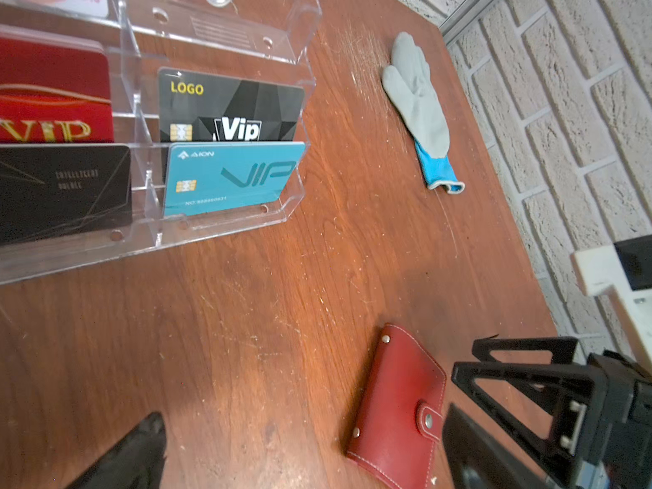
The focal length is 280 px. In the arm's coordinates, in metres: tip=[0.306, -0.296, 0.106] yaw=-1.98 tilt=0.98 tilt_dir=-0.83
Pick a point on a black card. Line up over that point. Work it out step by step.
Black card: pixel (7, 194)
Going straight down, the gripper lands at: (221, 410)
Offset right in the picture ~ -0.107 m
Offset up in the picture ~ 0.078 m
Picture right, in the arm's axes = (cos(yaw), sin(yaw)) = (cos(-1.98), sin(-1.98)) = (-0.398, -0.917)
Picture up, in the arm's axes = (-sin(yaw), cos(yaw)) = (0.917, -0.398)
Move = offset right * picture right + offset up * picture up = -0.107 * (-0.398, -0.917) + 0.078 * (0.917, -0.398) = (0.114, 0.067) m
Target = tip + move = (0.306, -0.296) + (0.114, 0.067) = (0.420, -0.229) m
Distance to move = sqrt(0.114**2 + 0.067**2) = 0.132 m
Lined up already (within 0.02 m)? 0.132 >= 0.02, so no
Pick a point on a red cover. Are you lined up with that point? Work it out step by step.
Red cover: pixel (395, 443)
Going straight down, the gripper lands at: (221, 410)
Offset right in the picture ~ 0.129 m
Offset up in the picture ~ -0.025 m
Picture right, in the arm's axes = (cos(yaw), sin(yaw)) = (cos(-1.98), sin(-1.98)) = (-0.398, -0.917)
Picture up, in the arm's axes = (-sin(yaw), cos(yaw)) = (0.917, -0.398)
Move = offset right * picture right + offset up * picture up = 0.129 * (-0.398, -0.917) + (-0.025) * (0.917, -0.398) = (-0.074, -0.108) m
Target = tip + move = (0.306, -0.296) + (-0.074, -0.108) = (0.232, -0.404) m
Distance to move = sqrt((-0.074)**2 + (-0.108)**2) = 0.131 m
Lined up (within 0.02 m)? 0.131 >= 0.02, so no
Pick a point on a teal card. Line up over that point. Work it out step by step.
Teal card: pixel (222, 175)
Going straight down, the gripper lands at: (221, 410)
Offset right in the picture ~ -0.025 m
Offset up in the picture ~ 0.121 m
Picture right, in the arm's axes = (cos(yaw), sin(yaw)) = (cos(-1.98), sin(-1.98)) = (-0.398, -0.917)
Picture up, in the arm's axes = (-sin(yaw), cos(yaw)) = (0.917, -0.398)
Move = offset right * picture right + offset up * picture up = -0.025 * (-0.398, -0.917) + 0.121 * (0.917, -0.398) = (0.121, -0.025) m
Target = tip + move = (0.306, -0.296) + (0.121, -0.025) = (0.427, -0.321) m
Distance to move = sqrt(0.121**2 + (-0.025)**2) = 0.124 m
Lined up already (within 0.02 m)? 0.124 >= 0.02, so no
